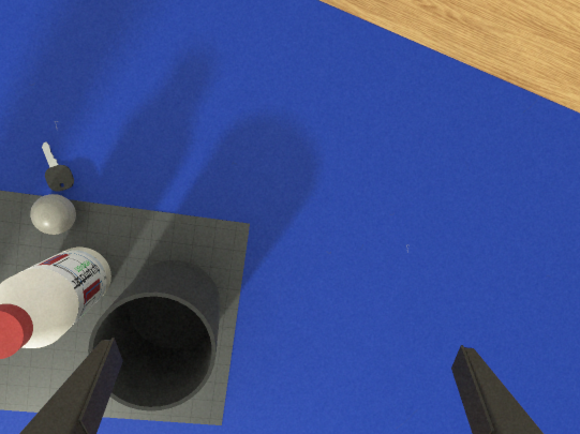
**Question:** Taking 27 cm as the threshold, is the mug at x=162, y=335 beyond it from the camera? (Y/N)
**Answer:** Y

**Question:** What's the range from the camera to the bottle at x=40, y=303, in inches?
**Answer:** 10.9

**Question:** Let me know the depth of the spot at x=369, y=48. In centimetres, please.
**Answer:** 40.6

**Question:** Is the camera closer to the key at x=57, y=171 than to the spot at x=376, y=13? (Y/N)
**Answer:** Y

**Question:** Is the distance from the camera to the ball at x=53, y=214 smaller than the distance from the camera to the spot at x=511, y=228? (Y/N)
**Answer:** Y

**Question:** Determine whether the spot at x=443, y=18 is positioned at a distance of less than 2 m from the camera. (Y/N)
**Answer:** Y

